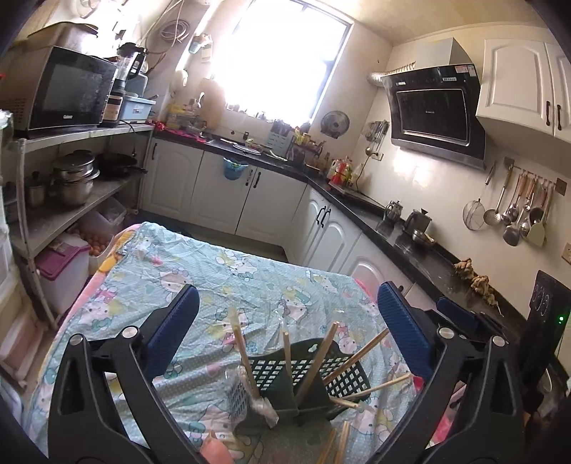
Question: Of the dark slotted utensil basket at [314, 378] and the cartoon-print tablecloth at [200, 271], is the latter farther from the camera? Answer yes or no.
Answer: yes

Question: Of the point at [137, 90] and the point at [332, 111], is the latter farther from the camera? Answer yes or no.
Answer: yes

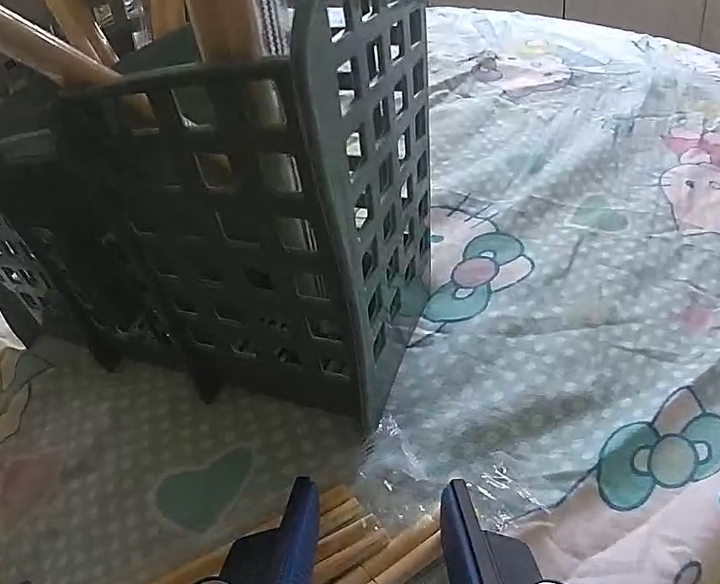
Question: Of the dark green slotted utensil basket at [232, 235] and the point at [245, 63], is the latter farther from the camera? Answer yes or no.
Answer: no

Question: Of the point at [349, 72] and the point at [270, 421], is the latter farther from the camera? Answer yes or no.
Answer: yes

